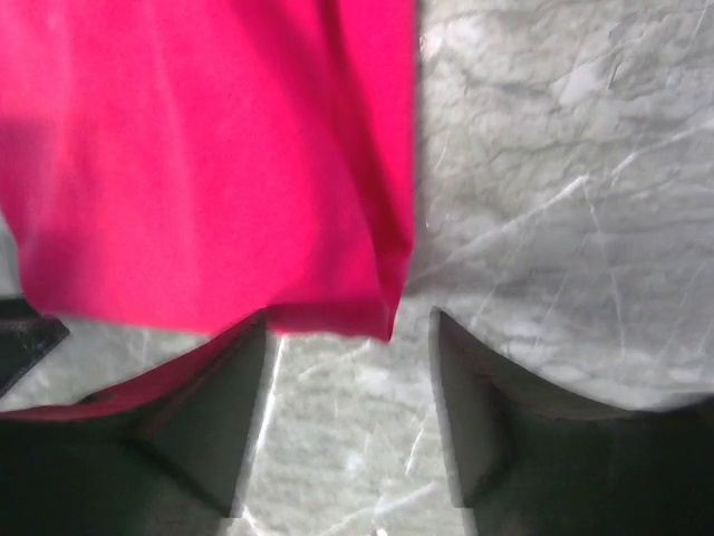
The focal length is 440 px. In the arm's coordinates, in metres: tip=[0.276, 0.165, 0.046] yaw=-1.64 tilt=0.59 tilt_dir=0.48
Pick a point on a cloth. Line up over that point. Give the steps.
Cloth: pixel (206, 156)
Spot straight below the gripper: (365, 301)
Gap right in the image ≈ -0.060 m
Gap up in the image ≈ 0.051 m
Image right, in the arm's axes = (cos(yaw), sin(yaw)) = (cos(-1.64), sin(-1.64)) = (-0.069, -0.998)
Image up, in the arm's axes = (-sin(yaw), cos(yaw)) = (0.998, -0.069)
Move = gap right × image right + gap up × image up = -0.060 × (-0.069, -0.998) + 0.051 × (0.998, -0.069) = (0.055, 0.056) m
Target = tip + move = (0.276, 0.165) + (0.055, 0.056) = (0.331, 0.221) m
Distance to move = √(0.055² + 0.056²) = 0.078 m
Lined up before moving (within 0.02 m)? 0.078 ≥ 0.02, so no
